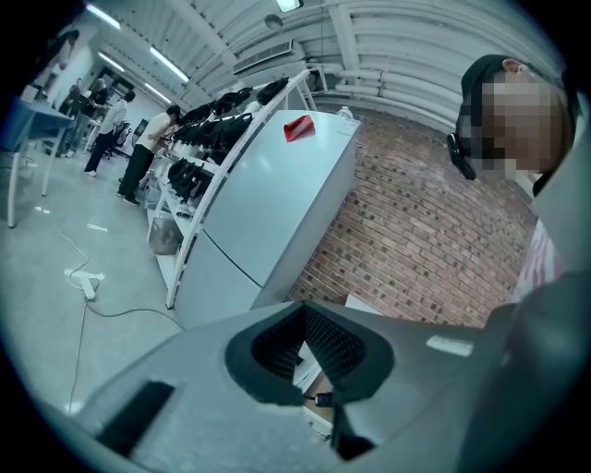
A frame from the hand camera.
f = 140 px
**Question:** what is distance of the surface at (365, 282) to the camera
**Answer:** 93.0 centimeters.

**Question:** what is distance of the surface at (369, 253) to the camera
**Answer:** 96.0 centimeters.

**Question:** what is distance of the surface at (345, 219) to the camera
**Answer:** 107.6 centimeters.

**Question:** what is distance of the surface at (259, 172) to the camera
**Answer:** 63.1 centimeters.

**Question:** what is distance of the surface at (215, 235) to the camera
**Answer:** 65.1 centimeters.

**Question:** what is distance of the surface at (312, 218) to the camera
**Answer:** 62.3 centimeters.

